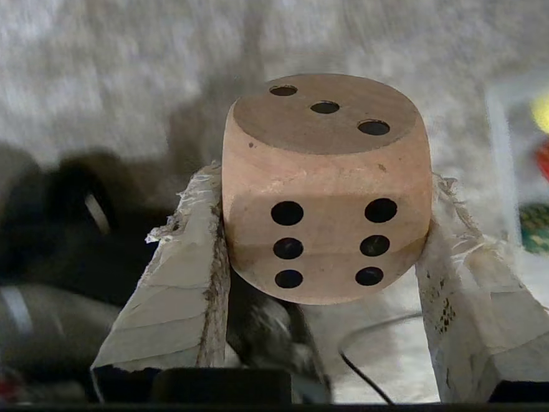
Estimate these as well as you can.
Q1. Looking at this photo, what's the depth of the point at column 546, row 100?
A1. About 398 mm

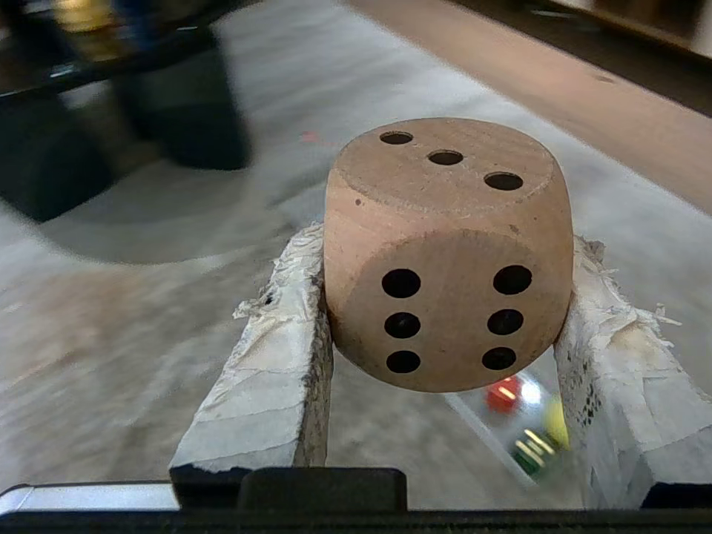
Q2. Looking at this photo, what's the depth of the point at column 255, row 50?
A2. About 1731 mm

